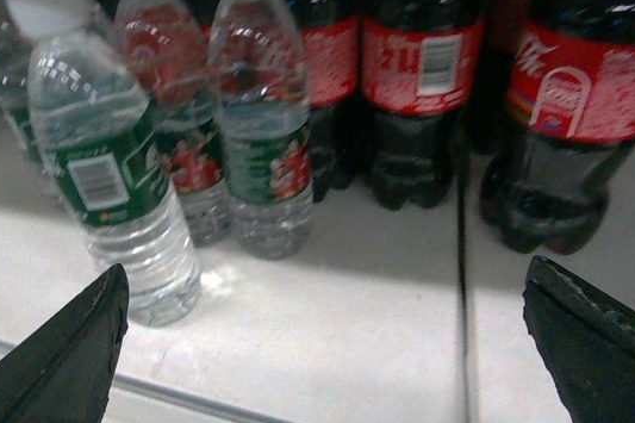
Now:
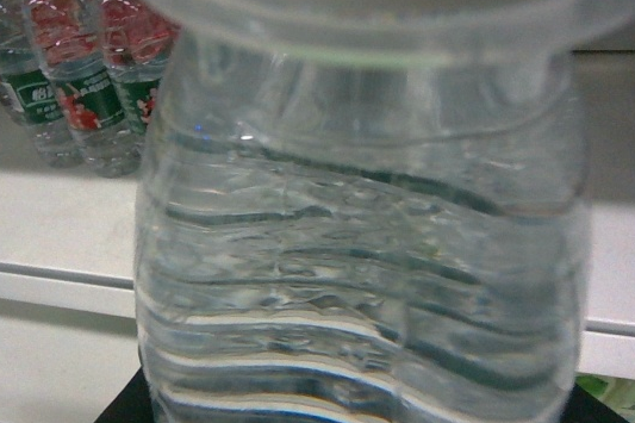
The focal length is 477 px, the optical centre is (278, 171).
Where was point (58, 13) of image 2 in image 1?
hidden
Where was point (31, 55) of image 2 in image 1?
hidden
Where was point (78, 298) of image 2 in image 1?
hidden
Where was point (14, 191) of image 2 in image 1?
[12, 237]
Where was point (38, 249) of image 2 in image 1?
[30, 320]
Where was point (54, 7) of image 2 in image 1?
hidden
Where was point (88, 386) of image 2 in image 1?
out of view
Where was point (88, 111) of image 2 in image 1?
hidden
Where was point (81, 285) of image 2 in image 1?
hidden
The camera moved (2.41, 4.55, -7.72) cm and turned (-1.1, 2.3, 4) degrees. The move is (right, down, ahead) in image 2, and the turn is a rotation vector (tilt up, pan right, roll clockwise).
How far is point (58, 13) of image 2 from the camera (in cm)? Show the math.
In image 1: hidden, so can't triangulate
Depth by eye ≈ 37.2 cm
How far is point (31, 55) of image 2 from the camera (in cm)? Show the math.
In image 1: hidden, so can't triangulate
Depth by eye ≈ 41.6 cm
